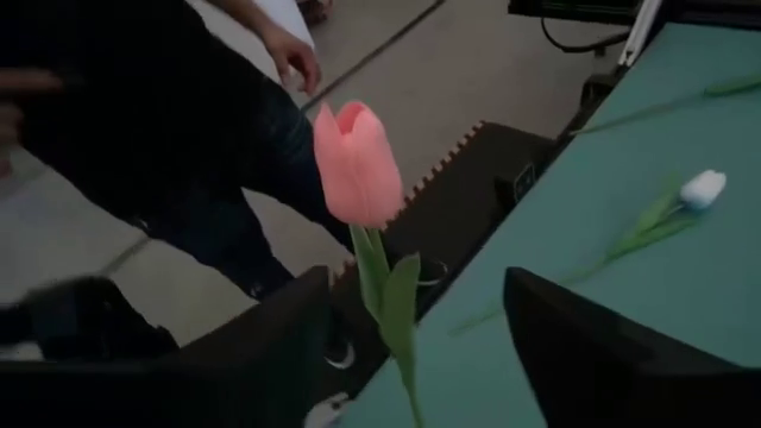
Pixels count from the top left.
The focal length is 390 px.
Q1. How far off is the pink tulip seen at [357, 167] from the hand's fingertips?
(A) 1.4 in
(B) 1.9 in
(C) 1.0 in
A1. (B) 1.9 in

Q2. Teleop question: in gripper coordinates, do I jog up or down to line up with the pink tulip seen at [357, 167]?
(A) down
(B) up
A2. (B) up

